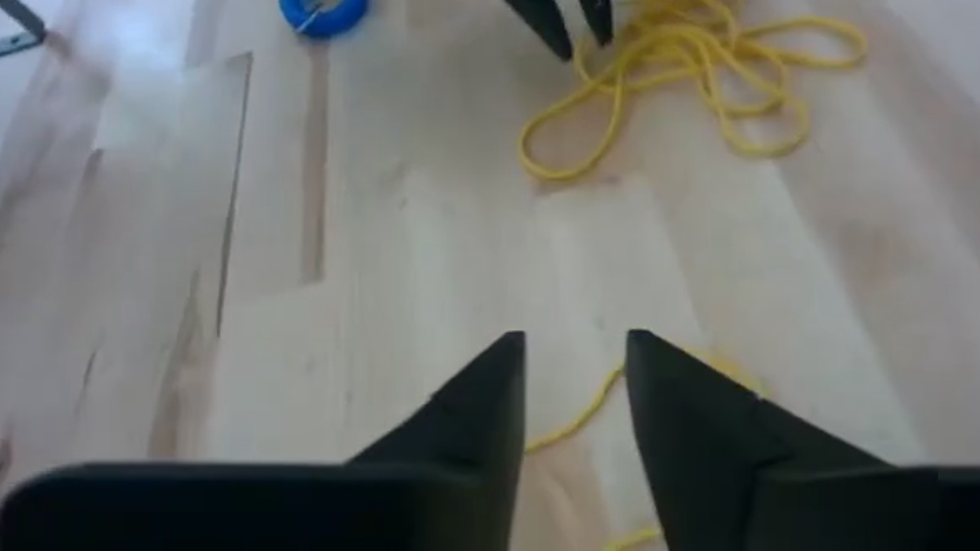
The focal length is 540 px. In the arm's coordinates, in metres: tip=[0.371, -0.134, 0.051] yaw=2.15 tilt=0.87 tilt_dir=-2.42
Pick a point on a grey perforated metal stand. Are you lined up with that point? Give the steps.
Grey perforated metal stand: at (29, 39)
Where the gripper would land if lowered vertically: (596, 412)
Gap right in the picture ≈ -0.341 m
Gap up in the picture ≈ 0.248 m
Picture right, in the arm's axes = (cos(yaw), sin(yaw)) = (cos(2.15), sin(2.15)) = (-0.547, 0.837)
Picture up, in the arm's axes = (-sin(yaw), cos(yaw)) = (-0.837, -0.547)
Move = gap right × picture right + gap up × picture up = -0.341 × (-0.547, 0.837) + 0.248 × (-0.837, -0.547) = (-0.021, -0.421) m
Target = tip + move = (0.371, -0.134) + (-0.021, -0.421) = (0.350, -0.555) m
Distance to move = √((-0.021)² + (-0.421)²) = 0.422 m
Lined up (within 0.02 m)? 0.422 ≥ 0.02, so no
